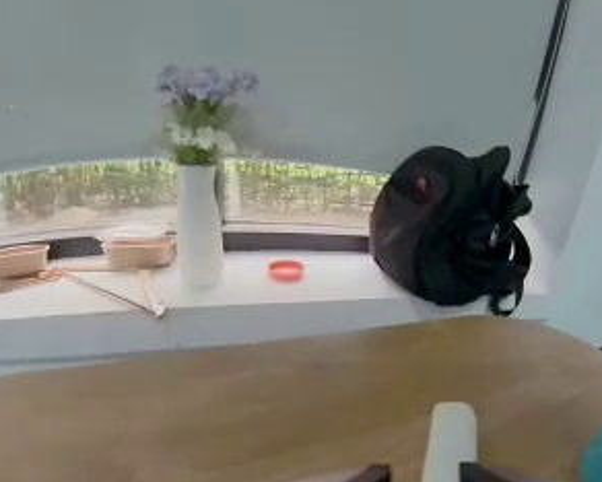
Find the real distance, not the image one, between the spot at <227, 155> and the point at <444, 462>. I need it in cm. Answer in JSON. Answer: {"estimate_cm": 61.8}
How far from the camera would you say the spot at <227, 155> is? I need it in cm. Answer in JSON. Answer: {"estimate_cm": 64.1}
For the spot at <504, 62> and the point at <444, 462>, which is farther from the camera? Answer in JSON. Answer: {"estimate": "spot at <504, 62>"}
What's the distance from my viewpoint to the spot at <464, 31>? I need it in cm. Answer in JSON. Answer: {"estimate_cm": 70.5}
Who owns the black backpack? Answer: The photo doesn't show who owns it, so I can't tell.
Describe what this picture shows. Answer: A brown tabletop stands in front of a white windowsill that holds a vase of purple and white flowers, a black backpack, a small red round item and some pinkish-tan trays and utensils, with a grey blind partly covering the window behind.
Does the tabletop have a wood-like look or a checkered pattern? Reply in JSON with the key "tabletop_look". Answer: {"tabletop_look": "wood-like"}
